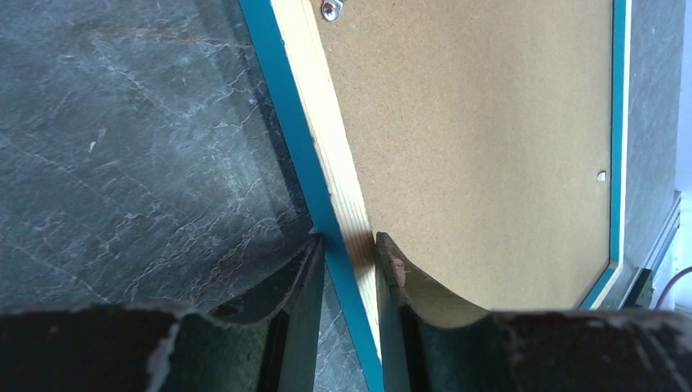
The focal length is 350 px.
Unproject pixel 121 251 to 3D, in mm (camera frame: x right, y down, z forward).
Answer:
(-71, 17, 108)

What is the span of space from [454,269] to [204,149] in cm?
14.9

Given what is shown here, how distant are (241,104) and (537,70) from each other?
20.0cm

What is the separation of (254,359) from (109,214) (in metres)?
0.082

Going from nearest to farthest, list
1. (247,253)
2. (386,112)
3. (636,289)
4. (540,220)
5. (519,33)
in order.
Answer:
(247,253)
(386,112)
(519,33)
(540,220)
(636,289)

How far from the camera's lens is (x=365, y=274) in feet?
0.490

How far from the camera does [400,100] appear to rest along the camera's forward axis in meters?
0.159

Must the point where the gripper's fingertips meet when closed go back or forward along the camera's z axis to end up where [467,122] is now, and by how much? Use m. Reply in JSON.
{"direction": "forward", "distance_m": 0.043}

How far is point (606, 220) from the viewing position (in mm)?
360

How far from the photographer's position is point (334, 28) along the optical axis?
134mm

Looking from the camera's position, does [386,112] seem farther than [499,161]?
No

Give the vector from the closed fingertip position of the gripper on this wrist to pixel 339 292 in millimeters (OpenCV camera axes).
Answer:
(-3, 24, 8)

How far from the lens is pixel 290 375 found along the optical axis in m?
0.068

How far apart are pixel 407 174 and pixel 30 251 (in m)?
0.138

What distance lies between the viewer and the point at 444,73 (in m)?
0.175

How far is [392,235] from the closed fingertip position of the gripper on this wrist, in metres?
0.028

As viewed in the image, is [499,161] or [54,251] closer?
[54,251]

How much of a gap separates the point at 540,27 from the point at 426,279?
214 mm

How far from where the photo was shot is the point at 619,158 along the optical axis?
344 mm

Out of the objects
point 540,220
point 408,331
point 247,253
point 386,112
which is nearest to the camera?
point 408,331

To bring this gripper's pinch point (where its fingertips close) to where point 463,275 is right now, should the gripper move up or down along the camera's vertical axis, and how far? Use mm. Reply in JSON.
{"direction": "down", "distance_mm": 28}

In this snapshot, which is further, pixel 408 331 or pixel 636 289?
pixel 636 289

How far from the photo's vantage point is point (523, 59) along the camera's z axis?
0.219 m

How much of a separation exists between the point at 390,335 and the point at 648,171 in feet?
1.835

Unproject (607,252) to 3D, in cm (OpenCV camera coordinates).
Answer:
(27.5, 6.0, 37.5)

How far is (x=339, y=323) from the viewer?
0.547ft

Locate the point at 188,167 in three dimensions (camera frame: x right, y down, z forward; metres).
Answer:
(-0.054, -0.010, 0.116)
